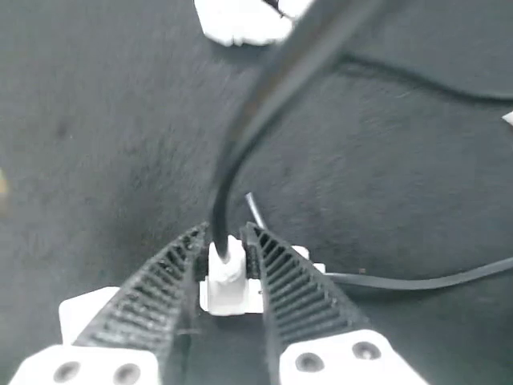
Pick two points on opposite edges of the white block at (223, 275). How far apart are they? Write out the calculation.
Real size ≈ 1.2 cm
Endpoints: (208, 275), (245, 275)
Size in pixels = 245 − 208 = 37 px
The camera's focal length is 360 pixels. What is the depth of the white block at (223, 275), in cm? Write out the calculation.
Depth = focal length × real size ÷ size in pixels = 360 × 1.2 ÷ 37 = 11.7 cm
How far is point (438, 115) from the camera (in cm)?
19.1
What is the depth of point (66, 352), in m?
0.07
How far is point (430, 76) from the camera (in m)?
0.20
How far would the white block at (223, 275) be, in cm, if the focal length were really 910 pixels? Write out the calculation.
Depth = focal length × real size ÷ size in pixels = 910 × 1.2 ÷ 37 = 29.5 cm
